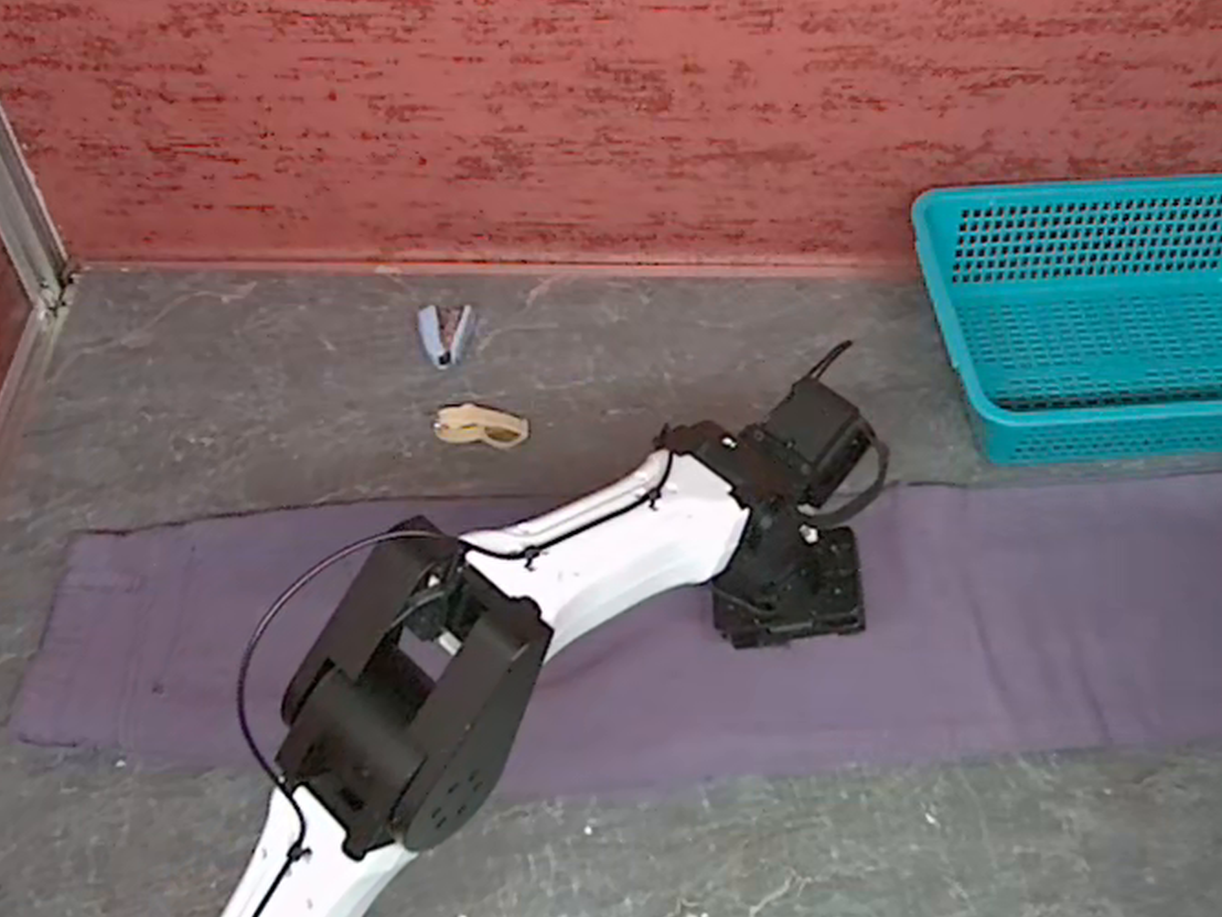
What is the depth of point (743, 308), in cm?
122.4
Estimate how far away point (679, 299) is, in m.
1.23
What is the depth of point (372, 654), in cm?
60.3
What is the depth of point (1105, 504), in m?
1.08
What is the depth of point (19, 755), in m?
0.93
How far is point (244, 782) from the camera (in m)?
0.92
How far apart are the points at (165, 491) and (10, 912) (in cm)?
34.1
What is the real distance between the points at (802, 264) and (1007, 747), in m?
0.52
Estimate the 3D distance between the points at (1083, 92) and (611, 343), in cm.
45.5
